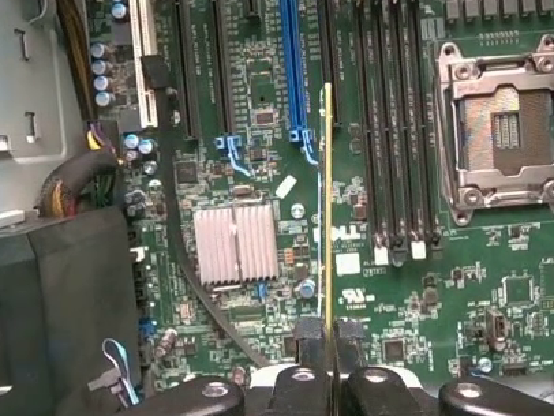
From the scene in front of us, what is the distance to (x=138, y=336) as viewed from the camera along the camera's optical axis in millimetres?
320

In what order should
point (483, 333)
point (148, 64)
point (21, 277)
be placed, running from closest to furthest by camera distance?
point (21, 277) < point (148, 64) < point (483, 333)

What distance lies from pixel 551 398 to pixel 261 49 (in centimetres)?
27.1

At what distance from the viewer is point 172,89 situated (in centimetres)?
30.2

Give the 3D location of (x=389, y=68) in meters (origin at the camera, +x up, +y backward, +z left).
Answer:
(0.078, -0.293, -0.063)

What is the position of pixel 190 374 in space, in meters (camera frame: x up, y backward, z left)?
(-0.098, -0.326, 0.051)

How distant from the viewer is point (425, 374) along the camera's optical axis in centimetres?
31.6

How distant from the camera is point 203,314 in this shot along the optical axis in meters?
0.320

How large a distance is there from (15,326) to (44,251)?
29mm

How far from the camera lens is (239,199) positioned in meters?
0.311

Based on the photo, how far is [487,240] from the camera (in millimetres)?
304

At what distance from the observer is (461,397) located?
10.2 centimetres

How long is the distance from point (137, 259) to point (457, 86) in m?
0.206

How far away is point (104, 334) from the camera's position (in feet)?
0.822

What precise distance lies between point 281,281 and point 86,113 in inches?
5.77

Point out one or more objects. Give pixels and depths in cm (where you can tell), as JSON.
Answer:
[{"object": "board", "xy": [517, 273], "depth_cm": 30.5}, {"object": "ram", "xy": [328, 206]}]

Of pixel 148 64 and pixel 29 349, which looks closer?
pixel 29 349

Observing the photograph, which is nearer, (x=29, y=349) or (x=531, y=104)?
(x=29, y=349)
